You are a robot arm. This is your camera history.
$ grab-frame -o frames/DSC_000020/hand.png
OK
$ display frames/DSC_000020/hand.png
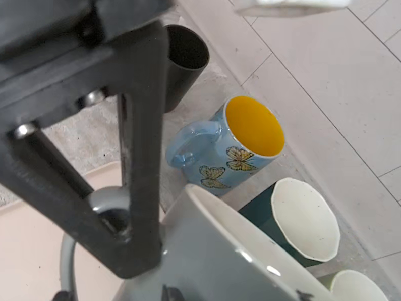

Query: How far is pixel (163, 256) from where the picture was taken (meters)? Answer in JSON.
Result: {"result_m": 0.126}
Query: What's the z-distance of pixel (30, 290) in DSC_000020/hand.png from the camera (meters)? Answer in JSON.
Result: {"result_m": 0.324}
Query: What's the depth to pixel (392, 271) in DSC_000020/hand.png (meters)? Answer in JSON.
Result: {"result_m": 0.623}
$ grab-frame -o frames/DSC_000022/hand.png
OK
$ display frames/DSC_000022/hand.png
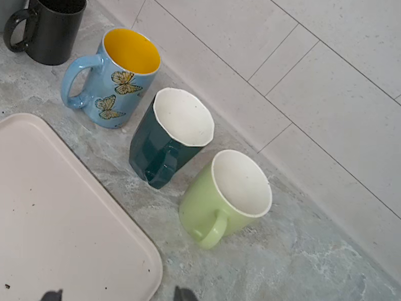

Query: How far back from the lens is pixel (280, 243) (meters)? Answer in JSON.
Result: {"result_m": 0.567}
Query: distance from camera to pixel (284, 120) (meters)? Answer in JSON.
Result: {"result_m": 0.632}
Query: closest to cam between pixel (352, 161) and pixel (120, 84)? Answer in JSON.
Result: {"result": "pixel (120, 84)"}
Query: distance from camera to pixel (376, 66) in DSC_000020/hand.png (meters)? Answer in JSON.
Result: {"result_m": 0.539}
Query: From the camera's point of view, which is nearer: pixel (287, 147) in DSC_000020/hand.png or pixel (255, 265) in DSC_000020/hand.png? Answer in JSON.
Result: {"result": "pixel (255, 265) in DSC_000020/hand.png"}
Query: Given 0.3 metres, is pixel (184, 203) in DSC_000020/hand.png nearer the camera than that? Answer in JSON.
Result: {"result": true}
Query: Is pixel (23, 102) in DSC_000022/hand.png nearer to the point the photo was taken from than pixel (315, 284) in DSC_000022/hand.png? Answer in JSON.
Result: {"result": true}
